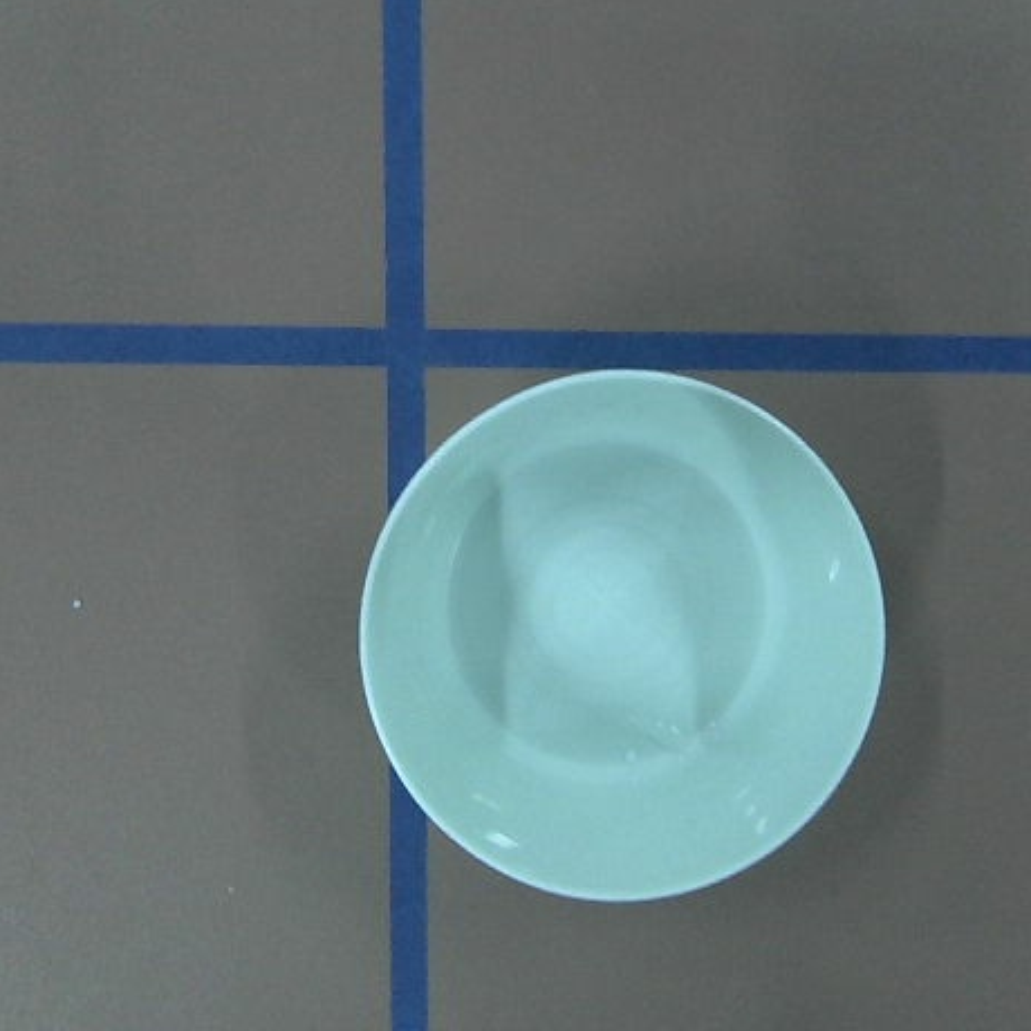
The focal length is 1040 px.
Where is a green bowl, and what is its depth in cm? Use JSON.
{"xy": [624, 615], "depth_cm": 27.9}
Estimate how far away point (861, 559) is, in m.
0.24
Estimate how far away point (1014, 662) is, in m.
0.29
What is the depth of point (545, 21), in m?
0.27
